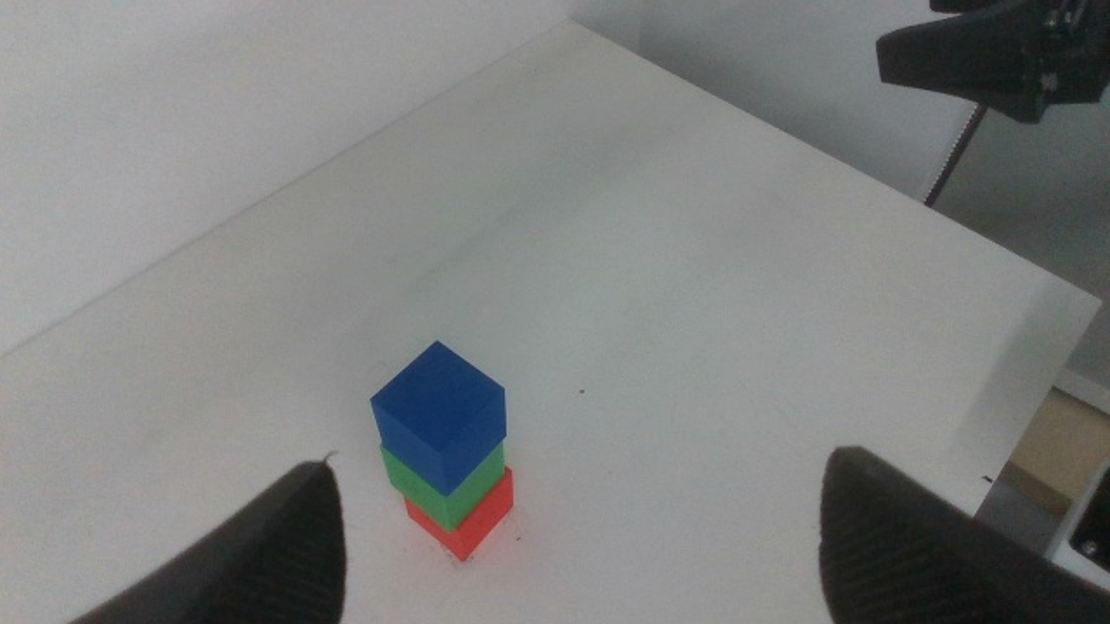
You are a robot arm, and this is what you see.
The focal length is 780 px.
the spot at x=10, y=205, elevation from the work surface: 5 in.
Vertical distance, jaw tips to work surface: 15 in.
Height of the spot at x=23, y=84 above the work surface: 8 in.
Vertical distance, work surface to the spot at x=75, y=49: 8 in.
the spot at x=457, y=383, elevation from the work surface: 6 in.
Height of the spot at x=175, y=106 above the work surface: 5 in.
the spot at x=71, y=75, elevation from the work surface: 7 in.
